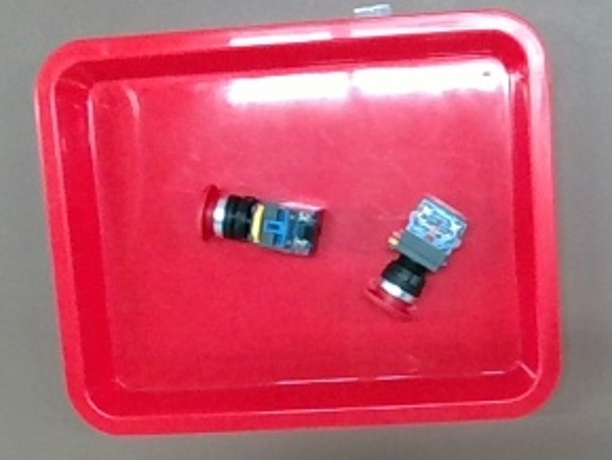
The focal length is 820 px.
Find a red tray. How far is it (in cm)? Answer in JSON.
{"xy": [357, 119], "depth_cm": 54.6}
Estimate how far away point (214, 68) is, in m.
0.542
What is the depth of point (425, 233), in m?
0.524
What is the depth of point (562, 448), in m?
0.569
